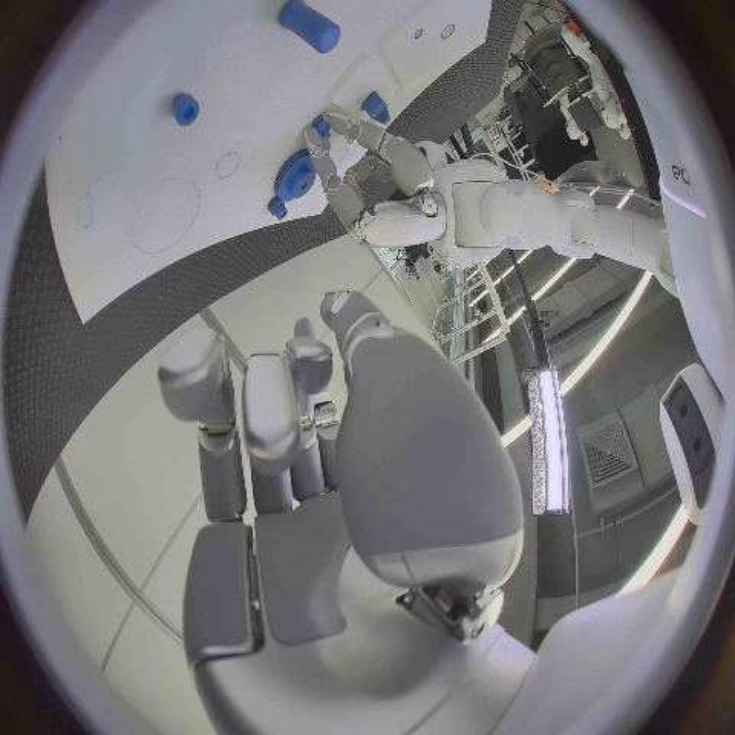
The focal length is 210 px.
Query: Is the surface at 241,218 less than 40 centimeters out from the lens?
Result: yep
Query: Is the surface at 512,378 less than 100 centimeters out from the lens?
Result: nope
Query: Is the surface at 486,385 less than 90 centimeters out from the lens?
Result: nope
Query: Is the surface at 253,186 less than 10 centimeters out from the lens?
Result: nope
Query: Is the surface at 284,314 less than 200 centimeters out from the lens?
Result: yep
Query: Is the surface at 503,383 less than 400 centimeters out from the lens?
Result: yep
